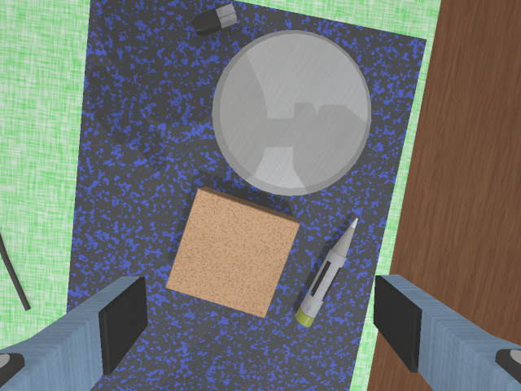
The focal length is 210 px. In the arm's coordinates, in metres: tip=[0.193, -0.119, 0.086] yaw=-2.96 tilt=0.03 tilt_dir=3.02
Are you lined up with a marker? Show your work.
Marker: at (325, 278)
Going straight down, the gripper lands at: (256, 236)
Gap right in the picture ≈ 0.066 m
Gap up in the picture ≈ -0.047 m
Picture right, in the arm's axes = (cos(yaw), sin(yaw)) = (cos(-2.96), sin(-2.96)) = (-0.984, -0.181)
Picture up, in the arm's axes = (-sin(yaw), cos(yaw)) = (0.181, -0.984)
Move = gap right × picture right + gap up × picture up = 0.066 × (-0.984, -0.181) + (-0.047) × (0.181, -0.984) = (-0.073, 0.034) m
New position = tip + move = (0.193, -0.119) + (-0.073, 0.034) = (0.120, -0.085) m
Distance to move = √((-0.073)² + 0.034²) = 0.081 m
Lined up (within 0.02 m)? 0.081 ≥ 0.02, so no
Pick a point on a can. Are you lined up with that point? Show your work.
Can: at (291, 112)
Going straight down, the gripper lands at: (256, 236)
Gap right in the picture ≈ 0.015 m
Gap up in the picture ≈ 0.080 m
Picture right, in the arm's axes = (cos(yaw), sin(yaw)) = (cos(-2.96), sin(-2.96)) = (-0.984, -0.181)
Picture up, in the arm's axes = (-sin(yaw), cos(yaw)) = (0.181, -0.984)
Move = gap right × picture right + gap up × picture up = 0.015 × (-0.984, -0.181) + 0.080 × (0.181, -0.984) = (0.000, -0.081) m
New position = tip + move = (0.193, -0.119) + (0.000, -0.081) = (0.193, -0.200) m
Distance to move = √(0.000² + (-0.081)²) = 0.081 m
Lined up (within 0.02 m)? 0.081 ≥ 0.02, so no
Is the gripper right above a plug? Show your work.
Plug: at (214, 20)
Going straight down, the gripper lands at: (256, 236)
Gap right in the picture ≈ -0.034 m
Gap up in the picture ≈ 0.182 m
Picture right, in the arm's axes = (cos(yaw), sin(yaw)) = (cos(-2.96), sin(-2.96)) = (-0.984, -0.181)
Picture up, in the arm's axes = (-sin(yaw), cos(yaw)) = (0.181, -0.984)
Move = gap right × picture right + gap up × picture up = -0.034 × (-0.984, -0.181) + 0.182 × (0.181, -0.984) = (0.066, -0.173) m
New position = tip + move = (0.193, -0.119) + (0.066, -0.173) = (0.259, -0.292) m
Distance to move = √(0.066² + (-0.173)²) = 0.185 m
Lined up (within 0.02 m)? 0.185 ≥ 0.02, so no
